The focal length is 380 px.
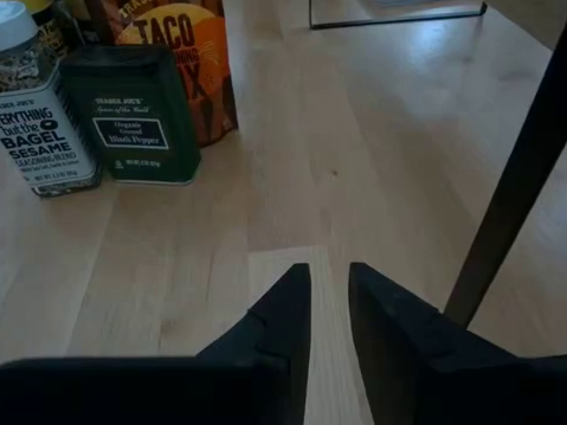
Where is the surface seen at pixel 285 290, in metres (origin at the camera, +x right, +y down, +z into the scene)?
(0.001, 0.017, 0.084)

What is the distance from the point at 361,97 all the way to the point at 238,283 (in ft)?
0.669

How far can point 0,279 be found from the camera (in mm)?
215

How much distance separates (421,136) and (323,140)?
0.240 feet

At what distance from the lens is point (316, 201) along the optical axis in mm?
241

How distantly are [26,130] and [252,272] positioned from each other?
6.10 inches

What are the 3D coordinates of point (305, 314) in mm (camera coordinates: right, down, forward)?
(4, 20, 75)

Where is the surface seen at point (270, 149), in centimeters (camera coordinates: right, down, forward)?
(-0.9, -4.6, 28.2)

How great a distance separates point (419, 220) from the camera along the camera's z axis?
0.737 feet

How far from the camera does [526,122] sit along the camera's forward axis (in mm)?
74

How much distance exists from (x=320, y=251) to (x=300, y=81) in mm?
200

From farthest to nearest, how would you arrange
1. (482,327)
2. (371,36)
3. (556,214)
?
(371,36), (556,214), (482,327)

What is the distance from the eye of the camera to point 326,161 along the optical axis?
268mm

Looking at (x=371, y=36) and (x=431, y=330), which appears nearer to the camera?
(x=431, y=330)

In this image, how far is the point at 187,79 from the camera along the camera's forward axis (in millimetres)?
260

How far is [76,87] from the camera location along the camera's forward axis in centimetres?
21.4

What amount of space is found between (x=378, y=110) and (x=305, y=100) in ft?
0.204

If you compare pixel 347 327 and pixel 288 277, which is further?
pixel 347 327

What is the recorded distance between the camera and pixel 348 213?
0.762ft

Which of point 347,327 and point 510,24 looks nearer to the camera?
point 347,327

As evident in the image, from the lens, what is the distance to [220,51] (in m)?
0.259

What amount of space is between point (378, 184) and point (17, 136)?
0.722 ft

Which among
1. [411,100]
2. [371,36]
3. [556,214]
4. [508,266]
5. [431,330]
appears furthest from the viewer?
[371,36]
